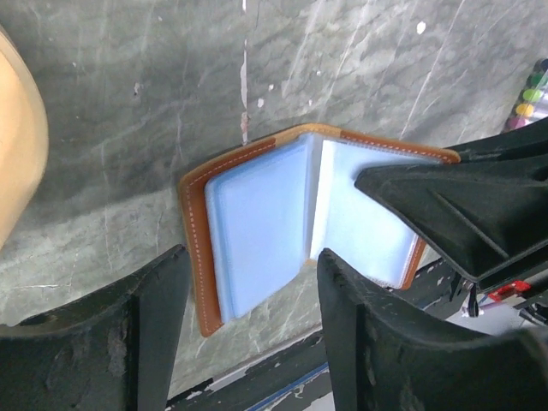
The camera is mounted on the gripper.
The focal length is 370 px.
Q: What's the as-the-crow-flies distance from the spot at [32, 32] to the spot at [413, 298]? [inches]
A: 15.6
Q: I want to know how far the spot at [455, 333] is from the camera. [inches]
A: 2.5
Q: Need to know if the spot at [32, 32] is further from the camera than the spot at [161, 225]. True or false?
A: False
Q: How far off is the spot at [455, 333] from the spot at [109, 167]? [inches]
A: 5.5
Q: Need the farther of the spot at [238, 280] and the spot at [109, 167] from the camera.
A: spot at [238, 280]
